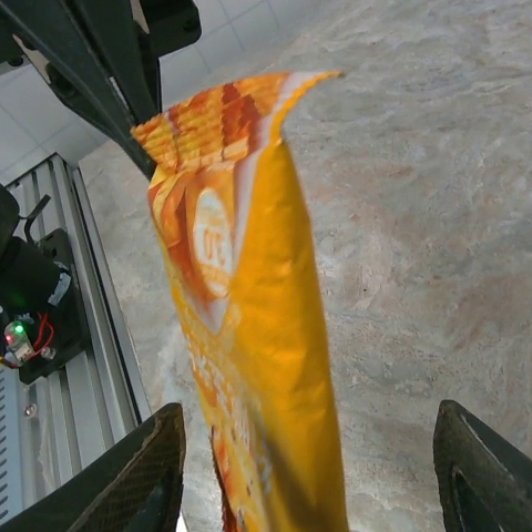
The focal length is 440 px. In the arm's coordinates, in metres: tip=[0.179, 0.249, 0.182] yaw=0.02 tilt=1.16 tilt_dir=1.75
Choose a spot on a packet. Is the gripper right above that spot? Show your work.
Packet: at (253, 365)
Where the gripper would land: (310, 425)
Offset right in the picture ≈ -0.001 m
Offset up in the picture ≈ 0.002 m
Picture right, in the arm's axes = (cos(yaw), sin(yaw)) = (cos(0.02), sin(0.02)) = (1.000, 0.020)
Picture up, in the arm's axes = (-sin(yaw), cos(yaw)) = (-0.020, 1.000)
Move = offset right × picture right + offset up × picture up = -0.001 × (1.000, 0.020) + 0.002 × (-0.020, 1.000) = (-0.001, 0.002) m
Target = tip + move = (0.179, 0.249) + (-0.001, 0.002) = (0.178, 0.251) m
Length of the move = √((-0.001)² + 0.002²) = 0.002 m
Lined up (within 0.02 m)? 0.002 < 0.02, so yes
